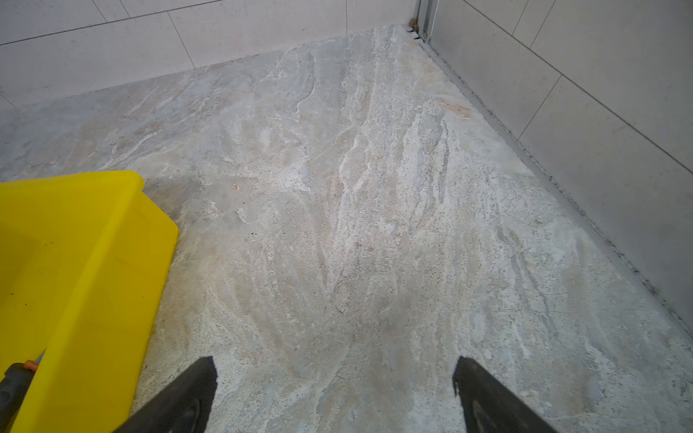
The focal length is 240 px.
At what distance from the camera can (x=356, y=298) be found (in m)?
0.222

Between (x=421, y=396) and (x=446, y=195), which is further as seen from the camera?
(x=446, y=195)

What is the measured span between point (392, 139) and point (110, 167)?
1.240ft

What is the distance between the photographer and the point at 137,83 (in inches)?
17.09

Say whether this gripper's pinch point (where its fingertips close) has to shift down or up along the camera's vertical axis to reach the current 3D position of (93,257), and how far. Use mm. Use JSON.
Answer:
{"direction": "up", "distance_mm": 31}

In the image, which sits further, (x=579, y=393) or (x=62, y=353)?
(x=579, y=393)

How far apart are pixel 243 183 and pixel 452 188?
24.9 centimetres

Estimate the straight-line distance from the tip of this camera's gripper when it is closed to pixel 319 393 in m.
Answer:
0.118

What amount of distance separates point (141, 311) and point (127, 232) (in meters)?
0.063

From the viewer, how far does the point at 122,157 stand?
33.3 cm

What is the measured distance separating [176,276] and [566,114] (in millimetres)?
464

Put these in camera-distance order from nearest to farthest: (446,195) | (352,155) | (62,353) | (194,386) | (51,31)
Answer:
1. (194,386)
2. (62,353)
3. (446,195)
4. (352,155)
5. (51,31)

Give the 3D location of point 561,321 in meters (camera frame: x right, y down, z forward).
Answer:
(0.186, 0.072, 0.200)

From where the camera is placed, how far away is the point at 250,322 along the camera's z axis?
0.219 m

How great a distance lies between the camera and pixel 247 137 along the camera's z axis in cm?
34.1

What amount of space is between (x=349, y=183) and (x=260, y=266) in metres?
0.133

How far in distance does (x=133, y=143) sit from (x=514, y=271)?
19.61 inches

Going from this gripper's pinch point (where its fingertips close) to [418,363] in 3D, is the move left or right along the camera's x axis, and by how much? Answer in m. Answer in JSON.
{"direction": "right", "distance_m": 0.066}

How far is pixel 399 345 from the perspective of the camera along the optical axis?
202 mm

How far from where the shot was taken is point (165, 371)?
20.4 centimetres

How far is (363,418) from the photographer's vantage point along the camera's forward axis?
18.0cm

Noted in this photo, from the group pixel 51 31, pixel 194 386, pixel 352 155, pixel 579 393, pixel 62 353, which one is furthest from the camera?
pixel 51 31

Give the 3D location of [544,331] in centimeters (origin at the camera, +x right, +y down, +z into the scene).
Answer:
(17.0, 7.9, 19.8)

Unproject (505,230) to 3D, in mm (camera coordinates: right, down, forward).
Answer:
(171, 2, 245)

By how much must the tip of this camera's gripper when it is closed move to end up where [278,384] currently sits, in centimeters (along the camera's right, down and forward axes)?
(-4.6, 6.6, 9.9)

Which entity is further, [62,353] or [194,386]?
[62,353]

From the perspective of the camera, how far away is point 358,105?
0.360 meters
